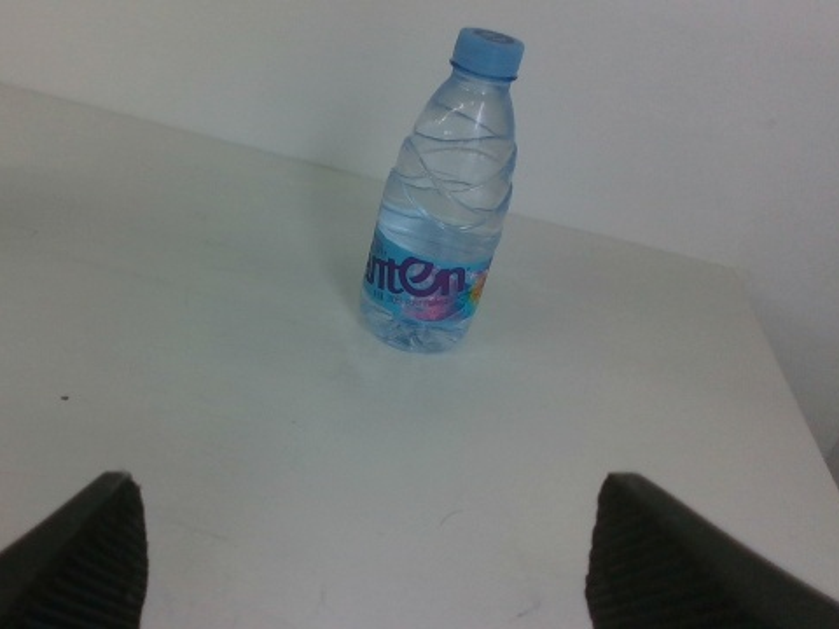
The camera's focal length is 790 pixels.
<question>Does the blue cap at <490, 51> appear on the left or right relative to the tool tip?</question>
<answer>To reach the blue cap at <490, 51>, the hand has to go right.</answer>
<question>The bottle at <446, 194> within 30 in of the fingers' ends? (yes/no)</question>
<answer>yes</answer>
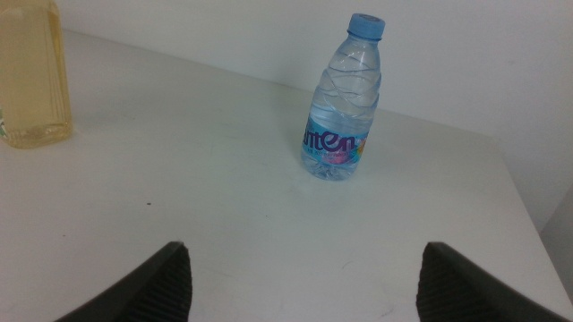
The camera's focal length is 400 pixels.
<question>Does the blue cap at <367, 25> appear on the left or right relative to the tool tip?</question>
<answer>To reach the blue cap at <367, 25>, the hand has to go right.</answer>
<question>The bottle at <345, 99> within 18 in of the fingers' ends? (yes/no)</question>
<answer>yes</answer>
